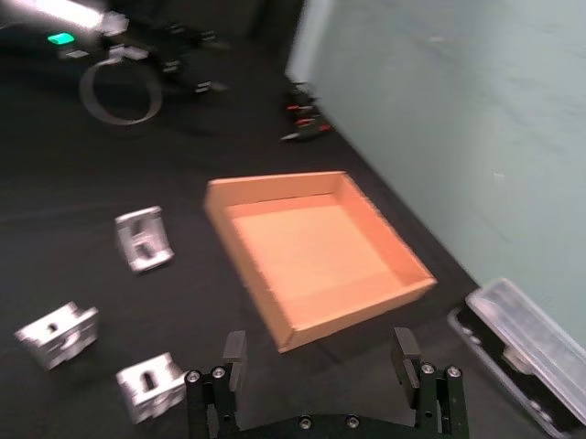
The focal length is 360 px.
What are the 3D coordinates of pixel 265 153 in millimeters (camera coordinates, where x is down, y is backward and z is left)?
(-105, -562, 41)

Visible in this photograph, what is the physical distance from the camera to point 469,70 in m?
0.756

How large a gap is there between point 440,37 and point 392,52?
14.1 centimetres

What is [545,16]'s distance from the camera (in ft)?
2.084

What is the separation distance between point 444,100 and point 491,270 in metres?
0.389

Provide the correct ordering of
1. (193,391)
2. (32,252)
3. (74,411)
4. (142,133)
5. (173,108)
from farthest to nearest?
(173,108)
(142,133)
(32,252)
(74,411)
(193,391)

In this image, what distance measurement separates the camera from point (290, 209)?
18.90 inches

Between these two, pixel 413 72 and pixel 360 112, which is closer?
pixel 413 72

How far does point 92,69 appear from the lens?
55.7cm

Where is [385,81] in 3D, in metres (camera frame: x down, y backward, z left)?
(-0.365, -0.946, -0.247)

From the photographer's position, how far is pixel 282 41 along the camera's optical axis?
1.098 meters

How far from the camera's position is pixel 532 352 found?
1.228ft

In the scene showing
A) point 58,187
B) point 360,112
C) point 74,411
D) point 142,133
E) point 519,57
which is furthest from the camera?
point 360,112

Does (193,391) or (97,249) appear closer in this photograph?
(193,391)

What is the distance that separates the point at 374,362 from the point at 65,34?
1.601ft

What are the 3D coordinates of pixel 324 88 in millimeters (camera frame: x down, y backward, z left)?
(-425, -1158, -104)

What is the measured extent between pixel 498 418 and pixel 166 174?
0.457 m

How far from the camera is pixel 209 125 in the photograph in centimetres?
56.0

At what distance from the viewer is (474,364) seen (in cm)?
40.2

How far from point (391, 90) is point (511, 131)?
0.335 meters

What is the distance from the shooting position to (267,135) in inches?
23.65

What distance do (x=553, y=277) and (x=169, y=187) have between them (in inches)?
27.01
